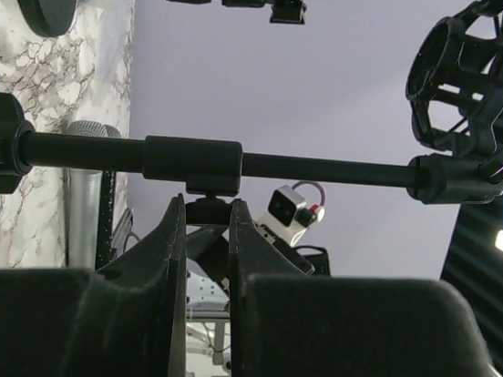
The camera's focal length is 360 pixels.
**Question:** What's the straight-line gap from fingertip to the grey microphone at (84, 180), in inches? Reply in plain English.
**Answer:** From the fingertips, the distance to the grey microphone at (84, 180) comes to 11.7 inches.

